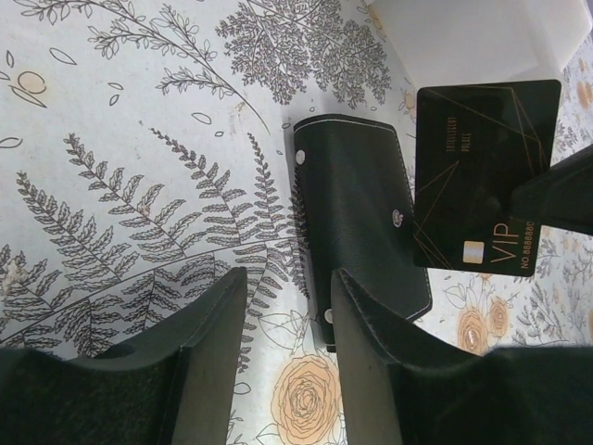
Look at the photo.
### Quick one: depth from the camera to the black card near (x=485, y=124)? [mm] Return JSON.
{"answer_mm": 165}

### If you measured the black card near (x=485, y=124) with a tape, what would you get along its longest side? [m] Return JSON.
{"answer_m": 0.083}

